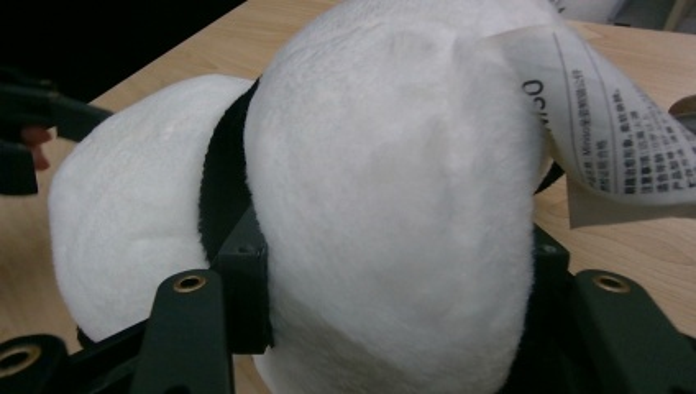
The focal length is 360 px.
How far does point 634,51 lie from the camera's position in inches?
10.21

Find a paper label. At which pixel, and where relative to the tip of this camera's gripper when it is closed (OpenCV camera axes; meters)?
(606, 123), offset (0.036, -0.021, -0.051)

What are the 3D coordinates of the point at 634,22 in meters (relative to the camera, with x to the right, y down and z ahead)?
(1.033, -0.631, 1.268)

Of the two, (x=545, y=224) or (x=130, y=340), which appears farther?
(x=545, y=224)

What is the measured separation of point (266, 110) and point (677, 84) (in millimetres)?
285

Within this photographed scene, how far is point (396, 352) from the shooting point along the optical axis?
6.5cm

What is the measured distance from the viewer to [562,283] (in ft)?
0.221

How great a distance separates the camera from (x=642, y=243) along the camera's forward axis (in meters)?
0.175

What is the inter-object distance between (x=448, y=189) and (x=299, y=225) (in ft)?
0.092

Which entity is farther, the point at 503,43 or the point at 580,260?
the point at 580,260

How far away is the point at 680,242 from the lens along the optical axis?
17.1 cm

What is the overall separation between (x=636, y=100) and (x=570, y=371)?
0.048 m

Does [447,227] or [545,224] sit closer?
[447,227]

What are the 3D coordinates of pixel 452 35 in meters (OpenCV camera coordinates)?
(0.020, -0.031, 0.068)

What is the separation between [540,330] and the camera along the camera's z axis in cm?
6.8

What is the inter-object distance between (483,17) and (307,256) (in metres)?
0.058

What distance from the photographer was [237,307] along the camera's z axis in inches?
2.70

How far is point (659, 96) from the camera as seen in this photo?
0.229 meters
